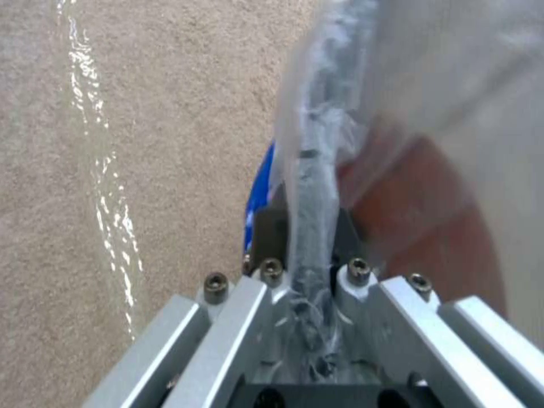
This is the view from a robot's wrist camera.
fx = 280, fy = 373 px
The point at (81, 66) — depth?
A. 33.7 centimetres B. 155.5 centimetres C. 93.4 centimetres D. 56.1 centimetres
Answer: A
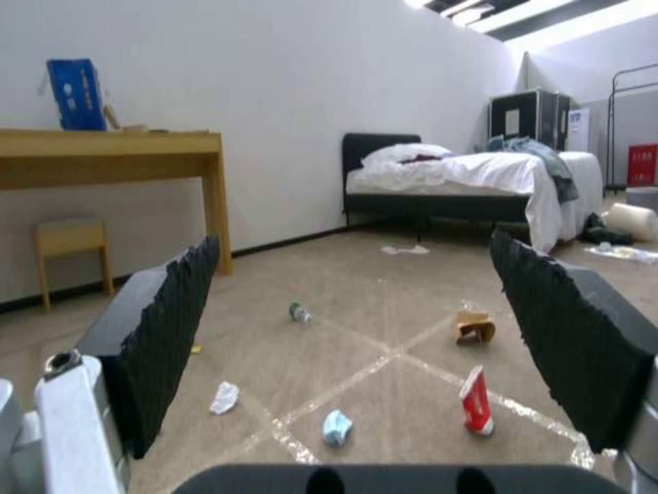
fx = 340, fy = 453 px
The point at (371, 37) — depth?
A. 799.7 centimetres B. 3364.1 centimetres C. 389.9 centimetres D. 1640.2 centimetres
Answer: C
